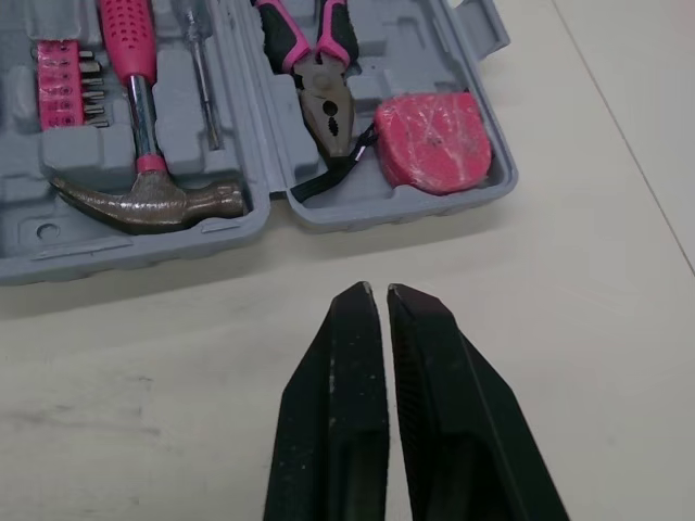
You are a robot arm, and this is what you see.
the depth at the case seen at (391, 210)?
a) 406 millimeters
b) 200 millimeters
b
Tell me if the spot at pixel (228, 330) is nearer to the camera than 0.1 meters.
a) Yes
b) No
b
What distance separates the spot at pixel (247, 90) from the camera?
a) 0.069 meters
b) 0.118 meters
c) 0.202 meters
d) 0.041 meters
c
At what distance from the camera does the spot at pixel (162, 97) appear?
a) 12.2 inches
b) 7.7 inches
b
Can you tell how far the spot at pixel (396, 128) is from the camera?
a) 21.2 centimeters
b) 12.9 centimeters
a
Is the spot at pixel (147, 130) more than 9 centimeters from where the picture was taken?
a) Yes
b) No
a
